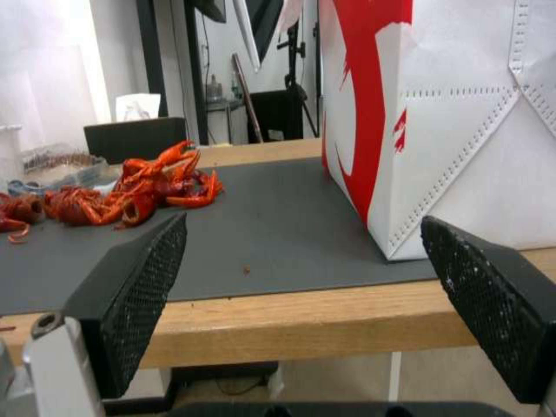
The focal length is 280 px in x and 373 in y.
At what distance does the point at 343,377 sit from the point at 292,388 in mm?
216

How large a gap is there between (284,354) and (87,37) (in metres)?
0.867

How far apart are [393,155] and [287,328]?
11.8cm

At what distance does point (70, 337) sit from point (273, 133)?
2.605 m

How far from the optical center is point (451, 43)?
0.189m

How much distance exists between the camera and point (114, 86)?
2.695 feet

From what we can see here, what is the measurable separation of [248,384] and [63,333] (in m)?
1.233

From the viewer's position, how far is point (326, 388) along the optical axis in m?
1.123

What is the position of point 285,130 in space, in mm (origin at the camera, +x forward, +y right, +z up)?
(2486, 53, 522)

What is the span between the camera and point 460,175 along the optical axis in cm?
20.8

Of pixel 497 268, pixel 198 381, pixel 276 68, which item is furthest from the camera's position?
pixel 276 68

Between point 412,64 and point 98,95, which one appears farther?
point 98,95

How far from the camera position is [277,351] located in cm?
18.5

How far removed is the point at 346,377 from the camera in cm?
115.5

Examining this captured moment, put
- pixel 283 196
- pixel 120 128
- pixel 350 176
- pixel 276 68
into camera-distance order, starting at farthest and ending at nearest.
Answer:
pixel 276 68, pixel 120 128, pixel 283 196, pixel 350 176

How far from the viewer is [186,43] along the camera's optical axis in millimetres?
1296

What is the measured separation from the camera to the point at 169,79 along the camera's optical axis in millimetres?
1094

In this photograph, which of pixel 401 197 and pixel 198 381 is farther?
pixel 198 381

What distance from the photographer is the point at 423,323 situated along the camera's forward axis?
178 millimetres

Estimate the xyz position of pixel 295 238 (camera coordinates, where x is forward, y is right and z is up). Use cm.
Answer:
(27.8, 1.5, -2.2)

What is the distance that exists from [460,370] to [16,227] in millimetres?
1409

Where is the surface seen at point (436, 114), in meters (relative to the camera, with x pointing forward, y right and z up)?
(0.197, 0.110, 0.050)

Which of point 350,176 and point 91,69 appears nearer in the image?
point 350,176
